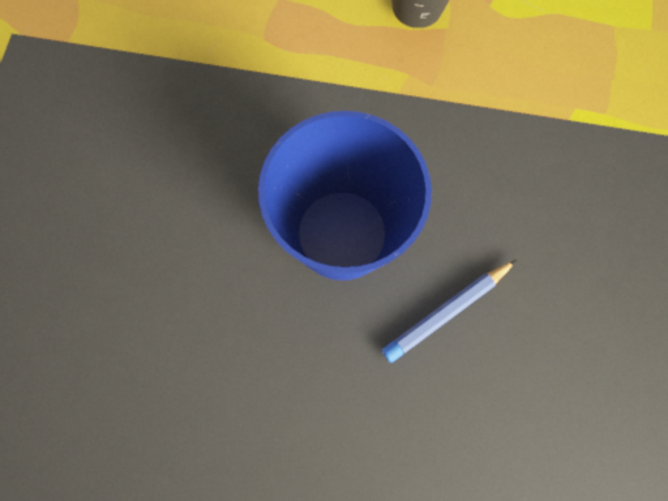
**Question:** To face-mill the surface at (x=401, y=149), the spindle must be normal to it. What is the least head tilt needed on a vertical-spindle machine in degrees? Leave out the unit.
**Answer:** 80

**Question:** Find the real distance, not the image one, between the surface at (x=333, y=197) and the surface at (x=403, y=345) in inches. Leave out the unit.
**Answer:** 4.3

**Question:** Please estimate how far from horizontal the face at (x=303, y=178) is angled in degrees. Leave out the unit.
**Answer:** 80

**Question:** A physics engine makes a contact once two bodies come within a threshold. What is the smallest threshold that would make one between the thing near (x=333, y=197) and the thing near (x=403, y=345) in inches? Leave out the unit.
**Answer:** 1.7

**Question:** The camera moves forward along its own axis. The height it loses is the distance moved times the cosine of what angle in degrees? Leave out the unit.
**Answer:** 15

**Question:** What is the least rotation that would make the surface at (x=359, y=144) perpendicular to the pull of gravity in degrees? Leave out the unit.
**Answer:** 80

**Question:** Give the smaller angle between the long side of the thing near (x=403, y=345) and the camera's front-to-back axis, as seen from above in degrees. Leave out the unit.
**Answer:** 53

